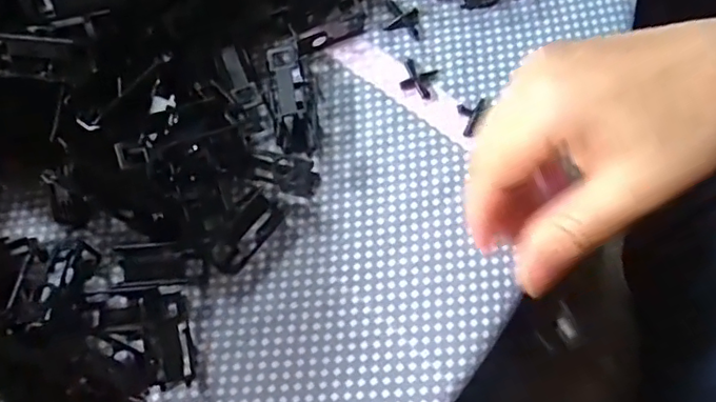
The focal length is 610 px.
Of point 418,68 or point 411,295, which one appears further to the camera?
point 418,68

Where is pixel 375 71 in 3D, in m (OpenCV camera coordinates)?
(0.009, -0.066, 0.310)

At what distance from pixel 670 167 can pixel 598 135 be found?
2.7 centimetres

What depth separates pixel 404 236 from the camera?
0.278 metres

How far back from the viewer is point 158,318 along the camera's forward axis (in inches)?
10.49

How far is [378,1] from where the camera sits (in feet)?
1.060

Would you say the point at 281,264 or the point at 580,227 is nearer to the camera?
the point at 580,227

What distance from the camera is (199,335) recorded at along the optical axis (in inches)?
10.42

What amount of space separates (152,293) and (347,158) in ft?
0.356

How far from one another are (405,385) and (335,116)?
0.432ft

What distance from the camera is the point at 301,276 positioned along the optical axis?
10.74 inches

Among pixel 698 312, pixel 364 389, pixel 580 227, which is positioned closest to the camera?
pixel 580 227

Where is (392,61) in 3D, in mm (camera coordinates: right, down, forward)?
(17, -71, 311)

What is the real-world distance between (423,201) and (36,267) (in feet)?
0.575

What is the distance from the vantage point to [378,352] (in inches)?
10.21

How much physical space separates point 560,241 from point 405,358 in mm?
83

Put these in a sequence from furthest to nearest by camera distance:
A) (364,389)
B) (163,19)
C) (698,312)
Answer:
(698,312)
(163,19)
(364,389)

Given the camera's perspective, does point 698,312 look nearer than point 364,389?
No

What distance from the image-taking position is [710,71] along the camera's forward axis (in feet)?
0.651

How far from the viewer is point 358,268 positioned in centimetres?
27.3

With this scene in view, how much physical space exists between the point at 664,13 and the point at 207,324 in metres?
0.535

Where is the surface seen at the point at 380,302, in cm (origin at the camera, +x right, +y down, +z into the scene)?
(1.0, 4.4, 26.7)

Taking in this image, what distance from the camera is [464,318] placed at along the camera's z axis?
264 mm
